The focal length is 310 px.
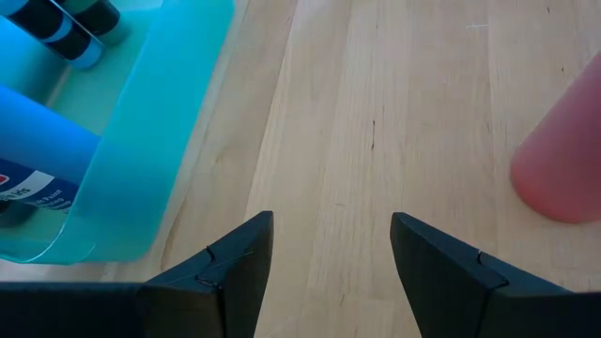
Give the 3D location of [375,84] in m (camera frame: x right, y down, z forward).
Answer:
(0.048, -0.059, 0.203)

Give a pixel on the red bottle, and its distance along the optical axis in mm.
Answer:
(563, 161), 119 mm

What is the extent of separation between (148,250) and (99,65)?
8.03 inches

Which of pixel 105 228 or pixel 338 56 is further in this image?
pixel 338 56

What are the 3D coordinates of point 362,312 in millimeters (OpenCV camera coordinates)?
(30, 71, 154)

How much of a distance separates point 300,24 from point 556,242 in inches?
8.62

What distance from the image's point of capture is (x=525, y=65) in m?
0.181

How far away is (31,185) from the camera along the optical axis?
14.4cm

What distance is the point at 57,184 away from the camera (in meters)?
0.153

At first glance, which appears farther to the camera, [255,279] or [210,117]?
[210,117]

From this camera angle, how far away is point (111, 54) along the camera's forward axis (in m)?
0.292

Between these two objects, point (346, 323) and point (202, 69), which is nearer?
point (346, 323)

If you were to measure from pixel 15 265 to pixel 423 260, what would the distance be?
290mm

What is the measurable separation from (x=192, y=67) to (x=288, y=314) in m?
0.177

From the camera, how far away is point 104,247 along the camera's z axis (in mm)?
165

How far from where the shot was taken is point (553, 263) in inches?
5.53

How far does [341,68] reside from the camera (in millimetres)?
216

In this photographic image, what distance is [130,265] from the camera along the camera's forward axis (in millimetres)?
200

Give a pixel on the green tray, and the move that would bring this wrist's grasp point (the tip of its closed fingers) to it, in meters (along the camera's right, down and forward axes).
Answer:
[141,141], offset (-0.105, -0.037, 0.068)
